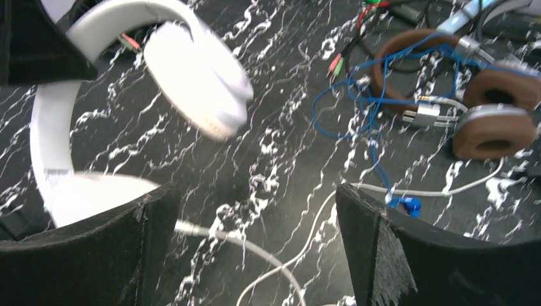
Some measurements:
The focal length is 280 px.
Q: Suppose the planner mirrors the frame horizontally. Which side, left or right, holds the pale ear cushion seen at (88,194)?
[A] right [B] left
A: [A]
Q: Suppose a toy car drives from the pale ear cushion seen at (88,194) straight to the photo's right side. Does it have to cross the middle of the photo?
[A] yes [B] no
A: [A]
